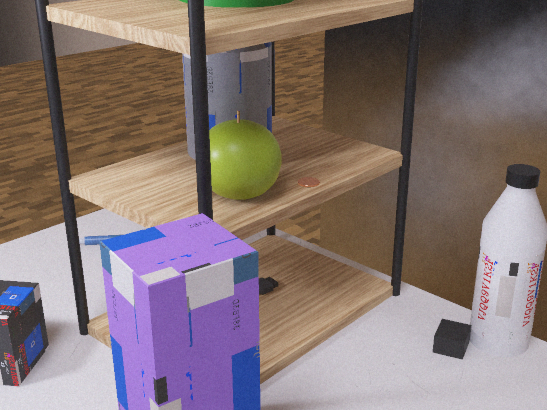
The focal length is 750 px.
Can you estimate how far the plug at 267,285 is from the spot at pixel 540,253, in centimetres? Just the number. 29.0
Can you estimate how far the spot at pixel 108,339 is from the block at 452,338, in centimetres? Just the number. 33.7
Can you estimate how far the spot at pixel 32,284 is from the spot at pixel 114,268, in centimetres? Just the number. 28.5
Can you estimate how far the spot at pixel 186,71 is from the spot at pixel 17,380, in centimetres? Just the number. 32.0
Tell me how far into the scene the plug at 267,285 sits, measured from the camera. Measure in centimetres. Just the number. 81.3
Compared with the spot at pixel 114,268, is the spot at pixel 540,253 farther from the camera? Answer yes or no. Yes
